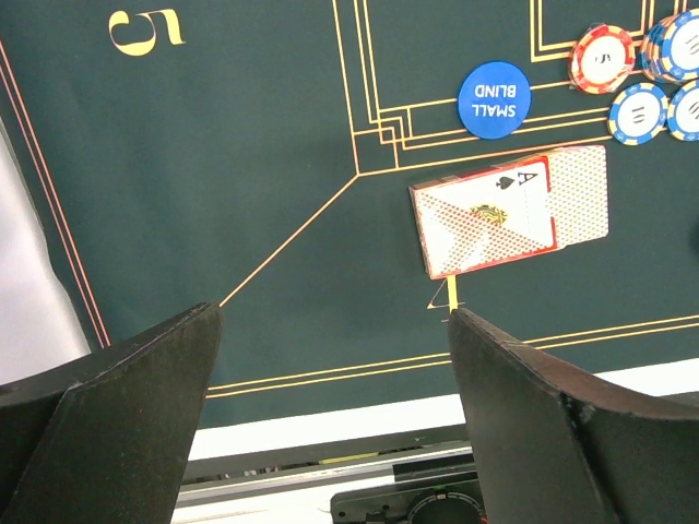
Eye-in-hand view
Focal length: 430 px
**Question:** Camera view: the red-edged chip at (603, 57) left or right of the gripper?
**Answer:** Right, I think.

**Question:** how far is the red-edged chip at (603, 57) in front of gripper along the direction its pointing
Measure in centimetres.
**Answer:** Looks like 19.7 centimetres.

